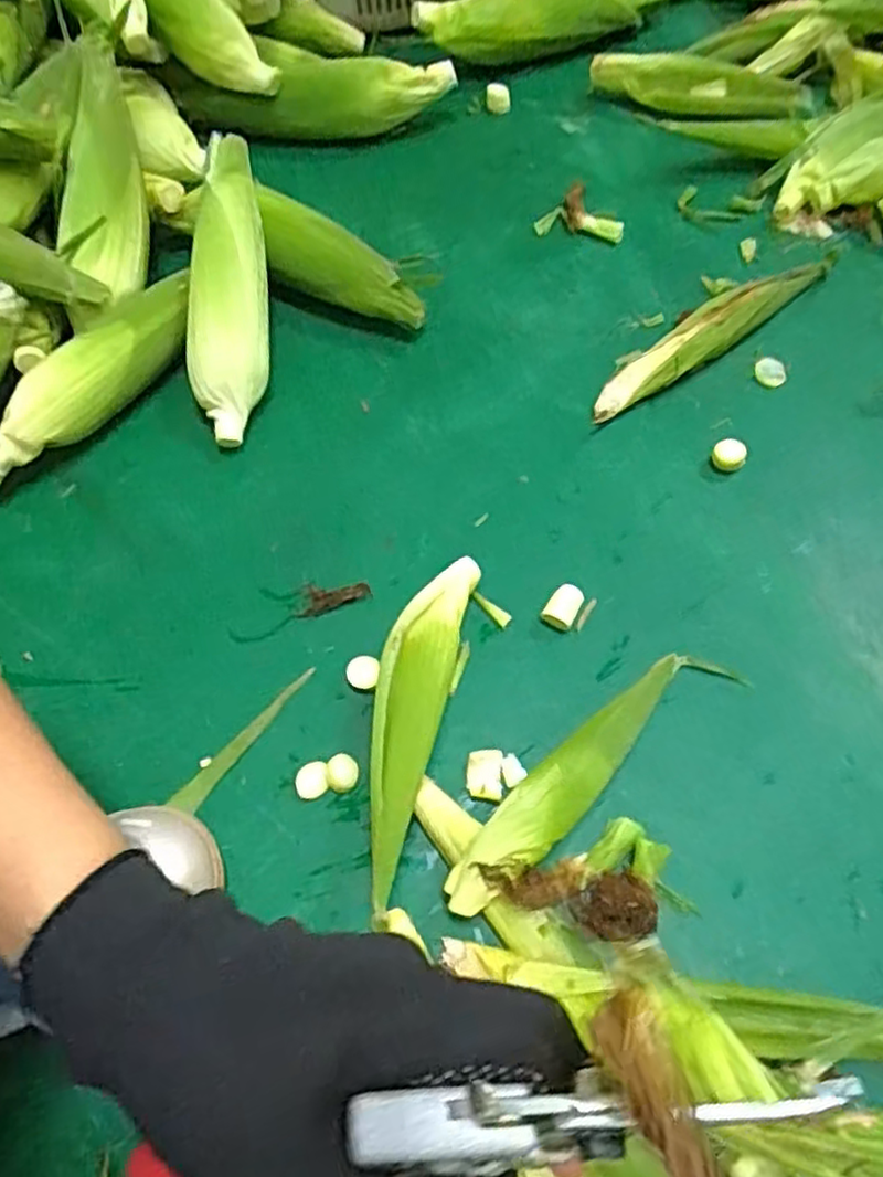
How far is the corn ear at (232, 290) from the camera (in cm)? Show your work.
Edges: (229, 135), (227, 448)
Actual size ~ 25.7 cm
Size in pixels = sqrt((229 - 227)**2 + (448 - 135)**2) = 313 px
Focal length ~ 800 px
Distance from the camera = focal length * actual size / size in pixels = 800 * 25.7 / 313 = 65.7 cm
